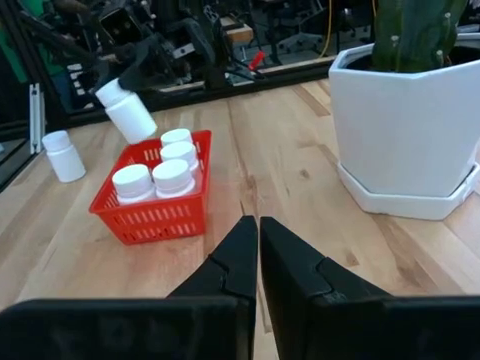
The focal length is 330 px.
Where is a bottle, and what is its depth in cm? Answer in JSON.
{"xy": [62, 154], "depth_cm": 47.3}
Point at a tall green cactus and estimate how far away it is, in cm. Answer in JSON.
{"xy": [416, 23], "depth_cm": 24.4}
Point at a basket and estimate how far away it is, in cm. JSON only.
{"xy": [153, 220], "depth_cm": 31.5}
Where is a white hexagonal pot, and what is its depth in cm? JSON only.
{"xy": [411, 116], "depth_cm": 24.5}
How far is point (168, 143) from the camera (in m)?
0.368
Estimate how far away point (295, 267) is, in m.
0.070
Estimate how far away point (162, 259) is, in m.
0.317
